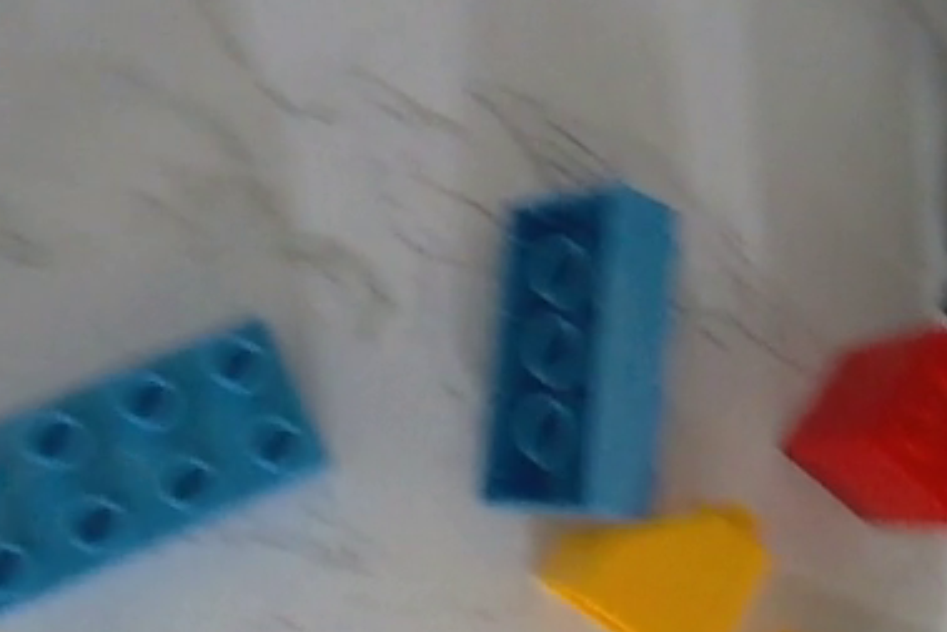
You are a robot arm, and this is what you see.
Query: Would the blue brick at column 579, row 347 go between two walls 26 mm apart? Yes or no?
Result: No.
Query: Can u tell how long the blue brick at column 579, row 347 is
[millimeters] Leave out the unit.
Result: 62
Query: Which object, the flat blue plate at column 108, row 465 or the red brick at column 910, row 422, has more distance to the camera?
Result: red brick
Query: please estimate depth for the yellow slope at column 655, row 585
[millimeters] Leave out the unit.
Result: 187
